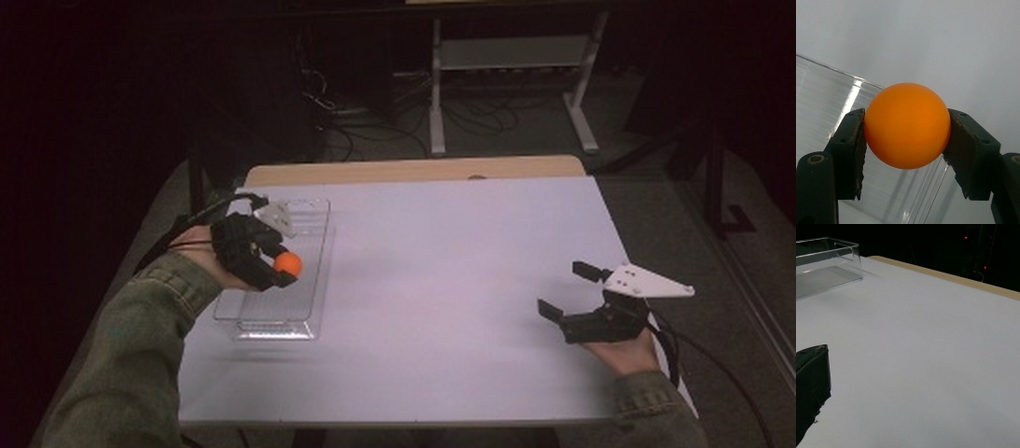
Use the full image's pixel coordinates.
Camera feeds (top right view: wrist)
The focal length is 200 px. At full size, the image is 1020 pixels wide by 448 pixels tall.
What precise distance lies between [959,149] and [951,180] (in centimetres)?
19.9

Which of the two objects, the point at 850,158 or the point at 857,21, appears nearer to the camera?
the point at 850,158

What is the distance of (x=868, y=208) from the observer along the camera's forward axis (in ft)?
0.867

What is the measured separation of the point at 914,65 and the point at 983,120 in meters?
0.110

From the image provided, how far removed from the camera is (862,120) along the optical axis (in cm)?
8.5

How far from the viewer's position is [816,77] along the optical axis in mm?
276

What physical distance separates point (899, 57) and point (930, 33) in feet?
0.163

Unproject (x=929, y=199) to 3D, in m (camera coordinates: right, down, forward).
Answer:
(0.026, 0.111, 0.261)

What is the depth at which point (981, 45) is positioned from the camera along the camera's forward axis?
0.263m

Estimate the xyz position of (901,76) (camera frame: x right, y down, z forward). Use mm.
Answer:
(-9, -47, 269)

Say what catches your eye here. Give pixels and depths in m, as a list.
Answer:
- orange ball (906, 126): 0.074 m

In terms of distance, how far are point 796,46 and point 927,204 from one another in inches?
11.29

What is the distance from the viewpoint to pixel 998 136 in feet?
0.846

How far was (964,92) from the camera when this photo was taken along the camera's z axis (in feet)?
0.862

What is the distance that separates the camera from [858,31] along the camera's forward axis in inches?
10.83

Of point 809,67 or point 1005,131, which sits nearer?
point 1005,131

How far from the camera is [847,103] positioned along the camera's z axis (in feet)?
0.887
